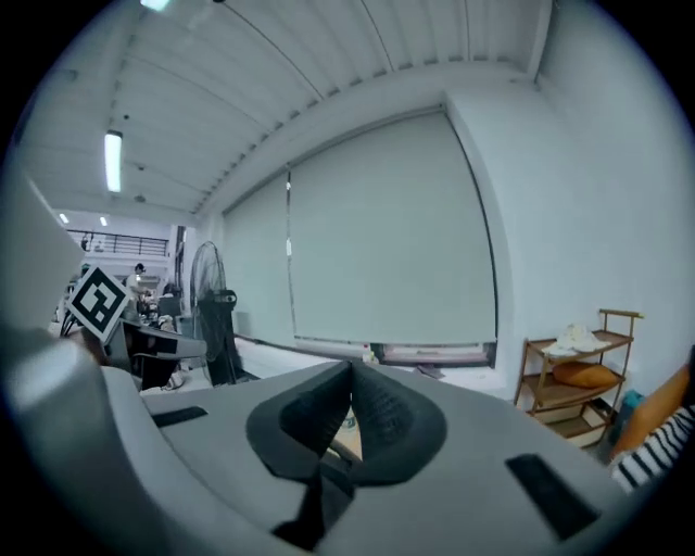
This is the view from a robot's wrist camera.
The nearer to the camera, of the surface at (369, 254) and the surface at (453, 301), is the surface at (453, 301).
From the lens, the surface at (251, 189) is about 2.43 meters away.
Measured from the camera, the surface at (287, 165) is 2.06 meters away.
